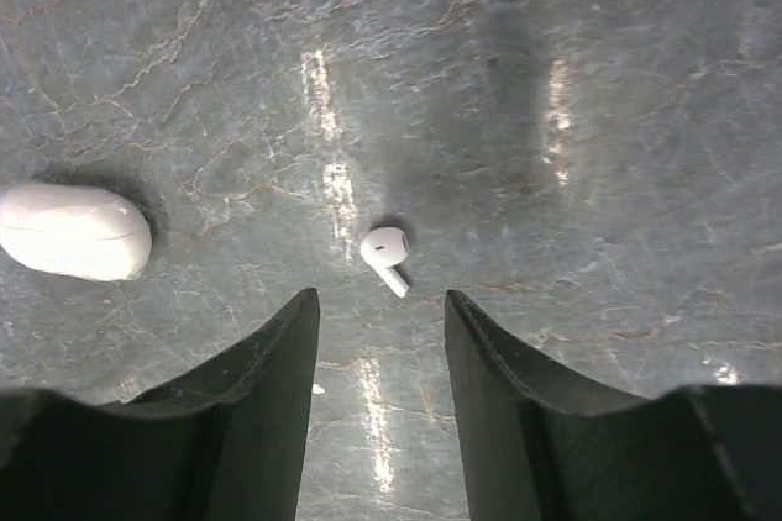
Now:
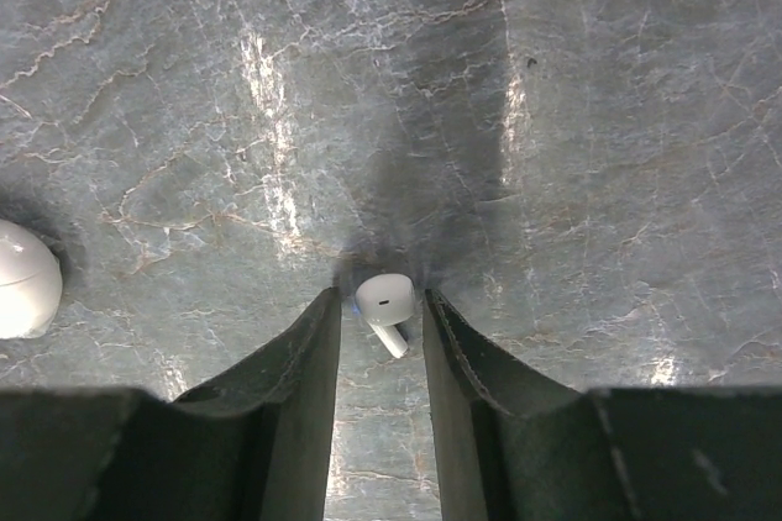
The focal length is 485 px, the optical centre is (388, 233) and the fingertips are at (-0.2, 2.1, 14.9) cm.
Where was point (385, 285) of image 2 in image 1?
[381, 235]
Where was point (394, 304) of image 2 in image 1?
[388, 249]
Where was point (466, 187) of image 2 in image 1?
[449, 161]
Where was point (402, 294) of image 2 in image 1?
[394, 241]
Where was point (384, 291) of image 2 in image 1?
[380, 240]
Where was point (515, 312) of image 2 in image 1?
[496, 264]
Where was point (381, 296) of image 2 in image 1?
[377, 243]
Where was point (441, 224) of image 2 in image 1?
[431, 191]
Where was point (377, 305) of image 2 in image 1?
[374, 250]
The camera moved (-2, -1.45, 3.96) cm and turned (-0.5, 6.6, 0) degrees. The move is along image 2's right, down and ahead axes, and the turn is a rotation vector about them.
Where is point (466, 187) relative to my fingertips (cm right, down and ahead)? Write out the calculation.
Match in image 1: (449, 161)
Lens distortion: small
Corrected for the turn = (449, 161) rotated by (0.5, -6.6, 0) degrees = (393, 157)
Parallax in x = 393 - 466 = -73 px
Pixels from centre = 393 - 388 = 5 px
Depth = (focal length * move right - pixels from centre * move ahead) / parallax = (485 * (-2) - 5 * 3.96) / (-73) = (-970 - 19.8) / (-73) = -989.8 / (-73) = 13.6 cm
Right of the camera = (x - centre x) * depth / focal length = (466 - 388) * 13.6 / 485 = 2.2 cm
Down from the camera = (y - centre y) * depth / focal length = (187 - 233) * 13.6 / 485 = -1.3 cm
Offset = (right, down, depth) - fingertips = (2.2, -1.3, 13.6) - (-0.2, 2.1, 14.9) = (2.4, -3.4, -1.3) cm
Between the fingers? no
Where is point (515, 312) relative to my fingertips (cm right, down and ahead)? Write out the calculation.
Match in image 1: (496, 264)
Lens distortion: small
Corrected for the turn = (496, 264) rotated by (0.5, -6.6, 0) degrees = (439, 259)
Parallax in x = 439 - 515 = -76 px
Pixels from centre = 439 - 388 = 51 px
Depth = (focal length * move right - pixels from centre * move ahead) / parallax = (485 * (-2) - 51 * 3.96) / (-76) = (-970 - 201.96) / (-76) = -1171.96 / (-76) = 15.4 cm
Right of the camera = (x - centre x) * depth / focal length = (515 - 388) * 15.4 / 485 = 4.0 cm
Down from the camera = (y - centre y) * depth / focal length = (312 - 233) * 15.4 / 485 = 2.5 cm
Offset = (right, down, depth) - fingertips = (4.0, 2.5, 15.4) - (-0.2, 2.1, 14.9) = (4.2, 0.4, 0.5) cm
Between the fingers? maybe
